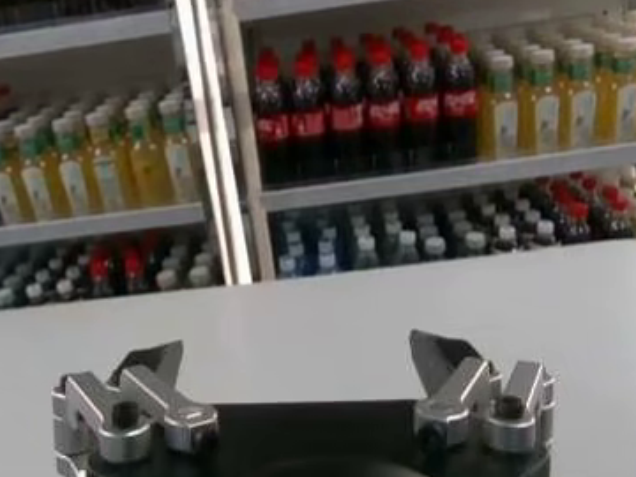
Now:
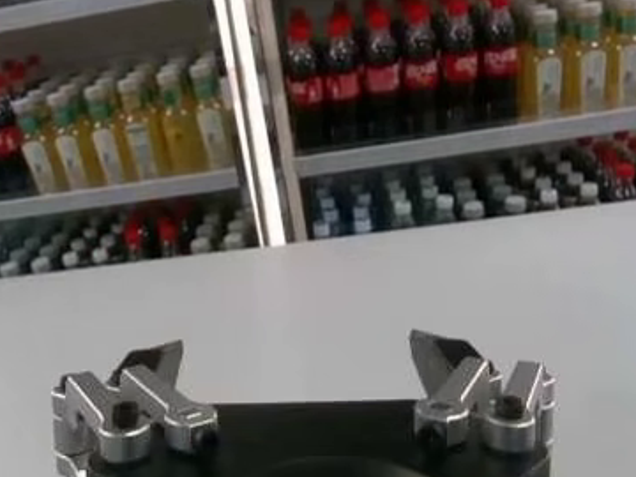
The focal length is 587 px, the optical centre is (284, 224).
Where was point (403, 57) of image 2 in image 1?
[367, 97]
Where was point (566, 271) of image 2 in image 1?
[511, 314]
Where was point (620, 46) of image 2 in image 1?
[572, 92]
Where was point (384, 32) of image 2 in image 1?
[349, 73]
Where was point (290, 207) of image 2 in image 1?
[256, 241]
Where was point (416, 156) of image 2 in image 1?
[381, 192]
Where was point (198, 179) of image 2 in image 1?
[165, 212]
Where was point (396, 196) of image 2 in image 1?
[360, 232]
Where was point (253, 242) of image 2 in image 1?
[219, 276]
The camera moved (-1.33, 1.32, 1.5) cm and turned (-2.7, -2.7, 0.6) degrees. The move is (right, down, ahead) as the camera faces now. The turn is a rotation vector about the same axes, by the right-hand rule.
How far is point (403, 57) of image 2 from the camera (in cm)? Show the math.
Same point in image 1: (367, 97)
Lens distortion: small
With the camera's turn undone = (367, 97) rotated by (2.7, 2.7, -0.6) degrees = (395, 66)
Disparity in y = 66 - 57 = 9 px, too small to triangulate
Depth by eye ≈ 106.8 cm
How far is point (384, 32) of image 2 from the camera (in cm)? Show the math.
Same point in image 1: (349, 73)
Lens distortion: small
With the camera's turn undone = (349, 73) rotated by (2.7, 2.7, -0.6) degrees = (376, 41)
Disparity in y = 41 - 32 = 9 px, too small to triangulate
Depth by eye ≈ 105.3 cm
